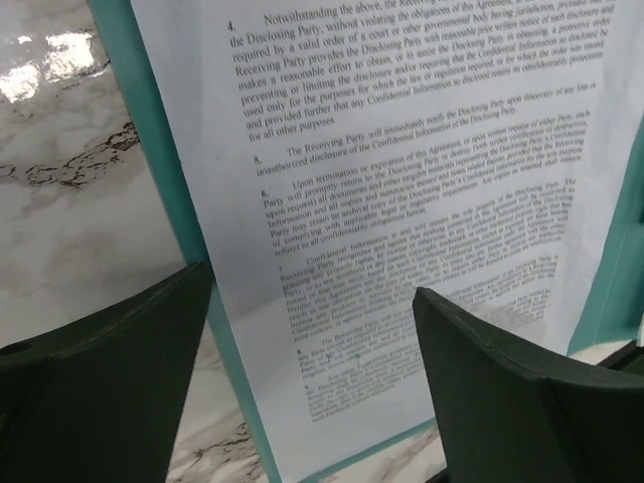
In order to align with the paper at [392, 146], should the arm translate left or right? Tell me briefly.

My answer: right.

How far forward of the tool tip is the teal folder, along the tool axis? Answer in a sentence.

It's 6.1cm.

How far is the teal folder laterally from where the fingertips are? Tell me briefly.

21.2cm to the right, roughly.

Is the paper at [392, 146] beyond where the jaws end up after a 9cm advance along their pointing direction? Yes or no?

No

